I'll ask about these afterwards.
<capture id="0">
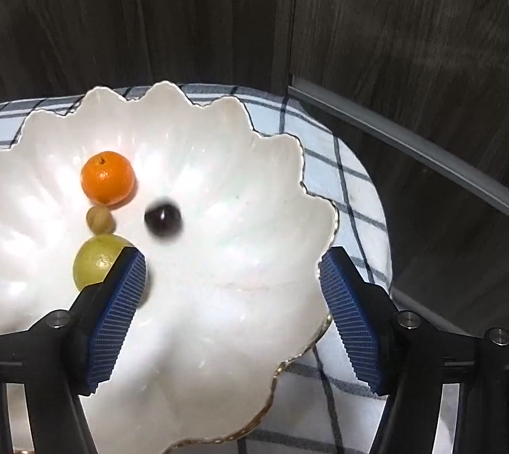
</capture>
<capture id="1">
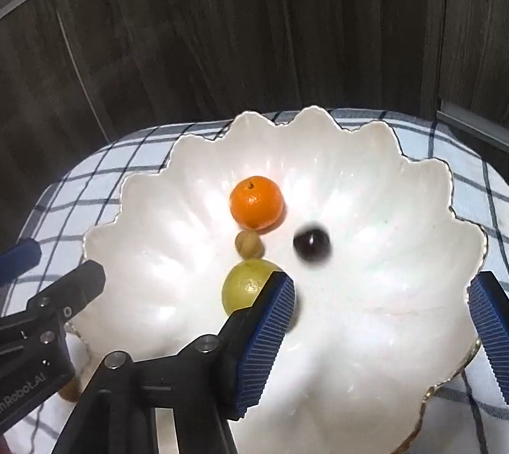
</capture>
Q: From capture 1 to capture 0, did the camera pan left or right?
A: Right
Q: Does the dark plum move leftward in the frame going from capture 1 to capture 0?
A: Yes
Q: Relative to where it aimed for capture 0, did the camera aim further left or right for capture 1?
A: Left
